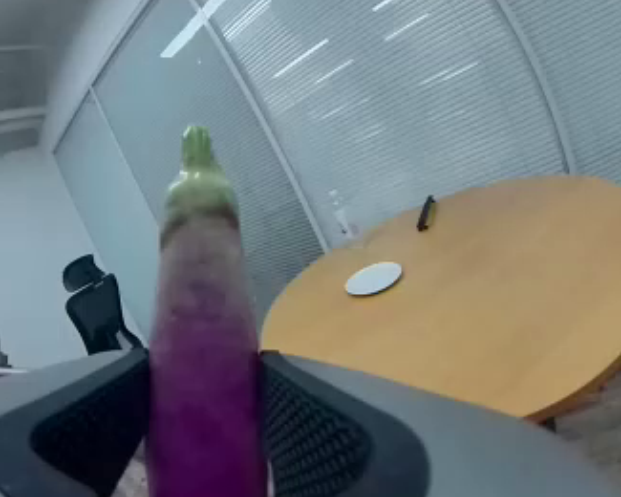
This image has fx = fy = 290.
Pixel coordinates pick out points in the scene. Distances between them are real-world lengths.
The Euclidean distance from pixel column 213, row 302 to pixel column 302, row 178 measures 132.5 centimeters.
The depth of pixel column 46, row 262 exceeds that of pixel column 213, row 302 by 182.1 centimeters.
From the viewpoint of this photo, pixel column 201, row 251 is 10.0 centimeters away.
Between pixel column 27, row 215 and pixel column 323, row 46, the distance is 284.1 centimeters.
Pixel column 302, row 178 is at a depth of 137.8 centimeters.
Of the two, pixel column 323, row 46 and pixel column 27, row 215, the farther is pixel column 27, row 215.
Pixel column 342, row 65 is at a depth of 110.3 centimeters.
